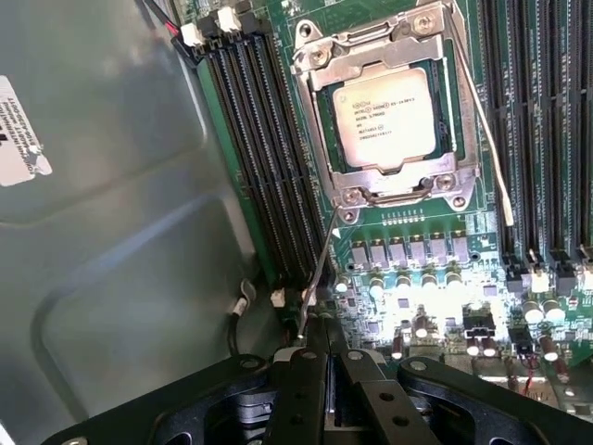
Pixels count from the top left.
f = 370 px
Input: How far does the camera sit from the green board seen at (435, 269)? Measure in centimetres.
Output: Approx. 19.9 cm
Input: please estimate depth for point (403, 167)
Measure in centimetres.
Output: Approx. 17.5 cm
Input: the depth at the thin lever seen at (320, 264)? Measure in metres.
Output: Approx. 0.208 m
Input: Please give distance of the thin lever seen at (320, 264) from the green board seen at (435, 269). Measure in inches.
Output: Approx. 2.5 in
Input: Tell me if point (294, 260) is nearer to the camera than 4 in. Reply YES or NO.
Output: NO
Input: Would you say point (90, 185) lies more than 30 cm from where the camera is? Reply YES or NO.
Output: NO
